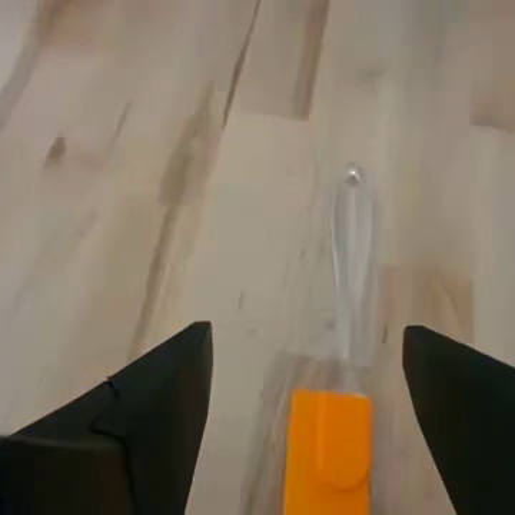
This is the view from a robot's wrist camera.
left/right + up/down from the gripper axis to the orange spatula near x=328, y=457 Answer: 1.5 cm right, 8.7 cm down
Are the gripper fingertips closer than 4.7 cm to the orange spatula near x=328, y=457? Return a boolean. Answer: false
